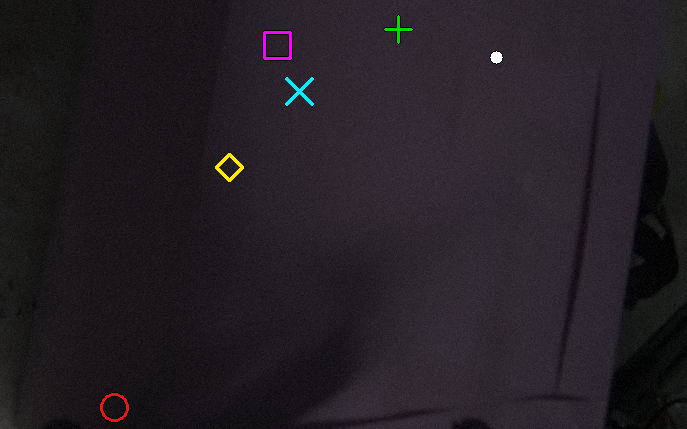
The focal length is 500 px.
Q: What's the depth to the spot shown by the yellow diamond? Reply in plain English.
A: Approximately 0.088 m.
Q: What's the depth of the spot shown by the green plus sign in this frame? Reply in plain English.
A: Roughly 0.106 m from the viewpoint.
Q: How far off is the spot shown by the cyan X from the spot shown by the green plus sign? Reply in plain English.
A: That's roughly 0.028 m.
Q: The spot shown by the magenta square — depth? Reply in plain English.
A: Looks like 0.089 m.
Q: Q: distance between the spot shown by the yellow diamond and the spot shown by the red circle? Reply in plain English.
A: Best guess: 0.049 m.
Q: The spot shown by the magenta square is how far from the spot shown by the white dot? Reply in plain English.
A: It's about 0.062 m.
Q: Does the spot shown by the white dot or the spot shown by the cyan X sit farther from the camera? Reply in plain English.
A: Farther: the spot shown by the white dot
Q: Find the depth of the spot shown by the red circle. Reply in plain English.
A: It's about 0.095 m away.
